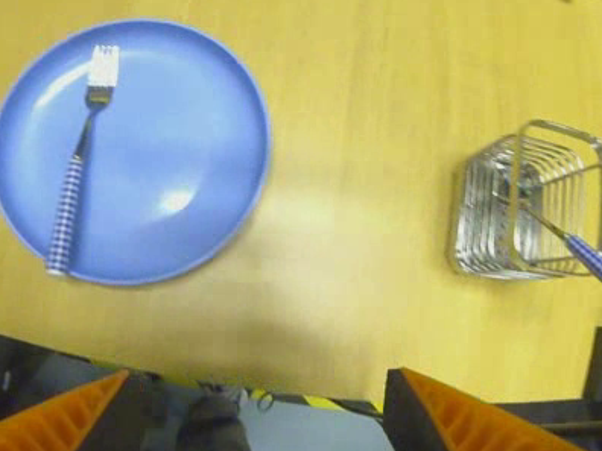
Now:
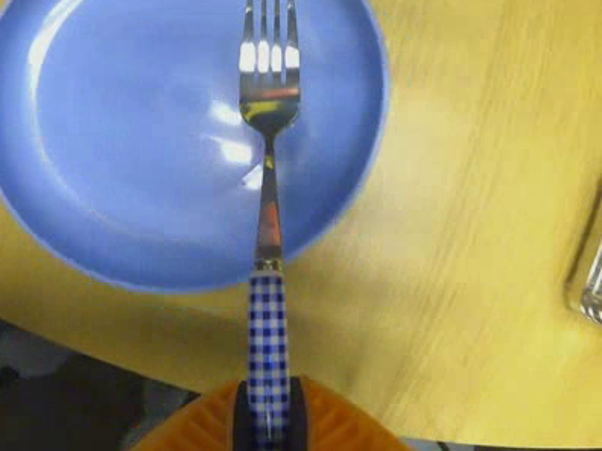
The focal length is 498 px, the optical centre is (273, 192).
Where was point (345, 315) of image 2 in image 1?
[266, 306]
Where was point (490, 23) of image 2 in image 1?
[345, 78]
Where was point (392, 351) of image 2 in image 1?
[312, 330]
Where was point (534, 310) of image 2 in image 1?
[426, 281]
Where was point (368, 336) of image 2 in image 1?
[289, 320]
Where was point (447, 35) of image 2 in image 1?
[314, 91]
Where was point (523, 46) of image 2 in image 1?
[373, 89]
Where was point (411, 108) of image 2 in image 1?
[295, 145]
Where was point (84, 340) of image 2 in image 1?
[79, 347]
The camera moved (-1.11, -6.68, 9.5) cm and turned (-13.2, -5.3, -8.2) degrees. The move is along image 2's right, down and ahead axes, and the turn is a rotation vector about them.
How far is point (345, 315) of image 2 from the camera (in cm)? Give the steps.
Match in image 1: (266, 306)
Lens distortion: too large to triangulate
Estimated depth ~ 25.5 cm
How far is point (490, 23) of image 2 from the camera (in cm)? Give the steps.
Match in image 1: (345, 78)
Lens distortion: too large to triangulate
Estimated depth ~ 24.6 cm
